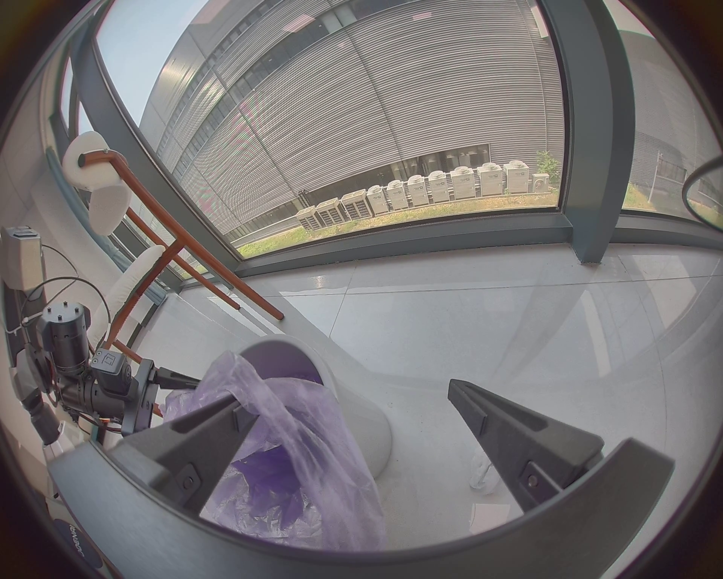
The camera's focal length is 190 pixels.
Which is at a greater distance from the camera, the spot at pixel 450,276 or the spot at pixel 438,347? The spot at pixel 450,276, by depth.
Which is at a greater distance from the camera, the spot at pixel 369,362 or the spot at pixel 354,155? The spot at pixel 354,155, by depth.
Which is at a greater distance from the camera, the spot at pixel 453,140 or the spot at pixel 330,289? The spot at pixel 330,289, by depth.
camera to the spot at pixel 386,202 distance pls Somewhere near 57.9 cm.
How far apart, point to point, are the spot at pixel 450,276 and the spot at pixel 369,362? Estimated: 27.8 cm.
